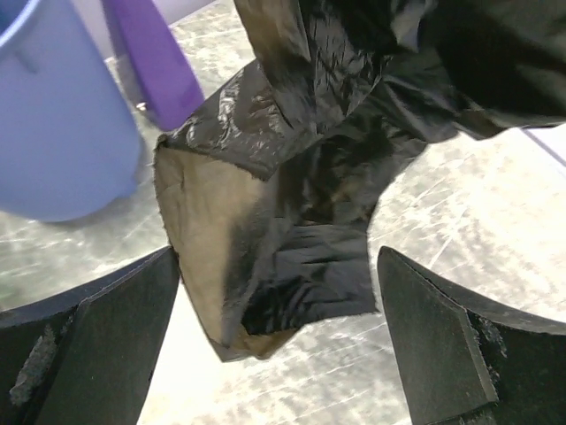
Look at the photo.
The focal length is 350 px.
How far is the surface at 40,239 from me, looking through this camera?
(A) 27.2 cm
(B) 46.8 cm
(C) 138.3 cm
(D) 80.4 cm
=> B
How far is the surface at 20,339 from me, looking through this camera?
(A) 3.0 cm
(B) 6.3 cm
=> B
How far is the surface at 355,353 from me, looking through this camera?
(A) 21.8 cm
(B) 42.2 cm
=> B
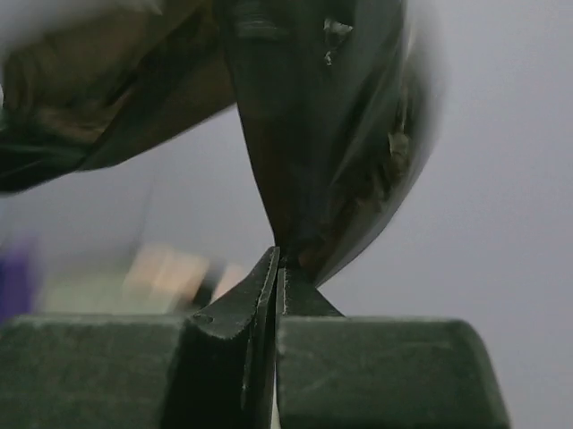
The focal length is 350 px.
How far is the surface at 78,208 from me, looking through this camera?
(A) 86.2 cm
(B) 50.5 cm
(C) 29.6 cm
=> A
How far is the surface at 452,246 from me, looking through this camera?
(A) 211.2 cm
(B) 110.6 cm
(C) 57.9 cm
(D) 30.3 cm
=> C
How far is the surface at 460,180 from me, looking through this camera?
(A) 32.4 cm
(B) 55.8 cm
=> B
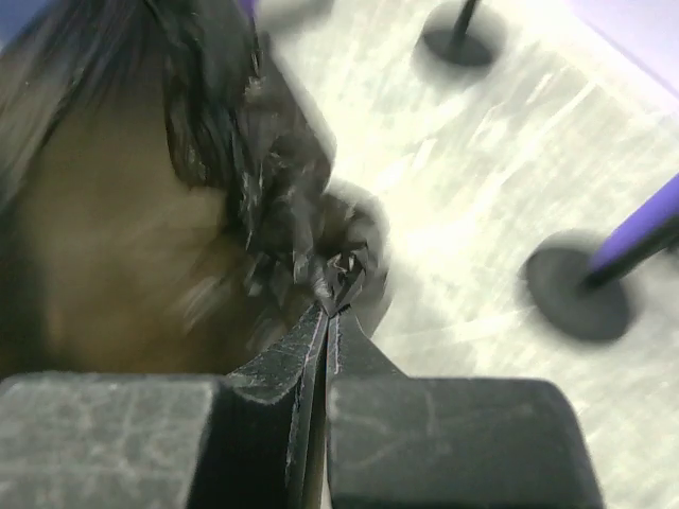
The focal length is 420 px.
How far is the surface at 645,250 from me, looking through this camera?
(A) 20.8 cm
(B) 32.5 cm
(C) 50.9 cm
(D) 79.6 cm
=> B
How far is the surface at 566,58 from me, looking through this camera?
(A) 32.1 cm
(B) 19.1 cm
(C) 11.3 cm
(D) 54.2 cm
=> D
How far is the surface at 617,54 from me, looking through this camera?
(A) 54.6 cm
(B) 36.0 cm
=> A
